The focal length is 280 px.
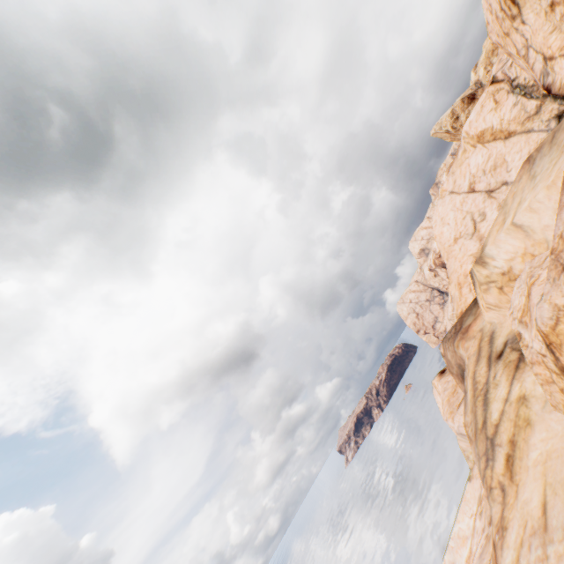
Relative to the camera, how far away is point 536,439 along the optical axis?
6598mm

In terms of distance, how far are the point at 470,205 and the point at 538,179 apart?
49.1 ft

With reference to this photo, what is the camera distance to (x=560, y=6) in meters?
8.15

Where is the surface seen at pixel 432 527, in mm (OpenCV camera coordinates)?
(29954, 48928, 56219)

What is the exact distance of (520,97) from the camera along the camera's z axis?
46.9 ft

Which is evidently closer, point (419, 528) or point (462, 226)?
point (462, 226)

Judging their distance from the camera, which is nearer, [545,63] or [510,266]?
[510,266]

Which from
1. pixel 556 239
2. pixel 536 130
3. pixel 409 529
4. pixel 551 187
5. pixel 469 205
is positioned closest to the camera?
pixel 556 239

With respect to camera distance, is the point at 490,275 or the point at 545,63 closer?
the point at 490,275

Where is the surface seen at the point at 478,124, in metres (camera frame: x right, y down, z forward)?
(11.90, -9.54, 17.11)

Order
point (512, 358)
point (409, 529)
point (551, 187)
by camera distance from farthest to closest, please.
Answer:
1. point (409, 529)
2. point (512, 358)
3. point (551, 187)

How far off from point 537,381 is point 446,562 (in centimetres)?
1559

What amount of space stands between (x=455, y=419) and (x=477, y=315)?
31.2 ft

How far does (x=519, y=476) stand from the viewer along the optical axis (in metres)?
6.69

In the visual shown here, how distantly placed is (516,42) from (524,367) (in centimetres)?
1130

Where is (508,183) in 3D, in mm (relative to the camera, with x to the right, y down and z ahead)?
(13328, -5771, 16562)

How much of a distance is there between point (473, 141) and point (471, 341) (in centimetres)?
1440

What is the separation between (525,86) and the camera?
1382cm

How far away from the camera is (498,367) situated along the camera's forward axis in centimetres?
895

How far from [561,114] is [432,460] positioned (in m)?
85.9

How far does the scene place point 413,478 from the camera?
257ft

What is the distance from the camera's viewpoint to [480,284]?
9164mm

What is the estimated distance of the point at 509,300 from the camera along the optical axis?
8781mm
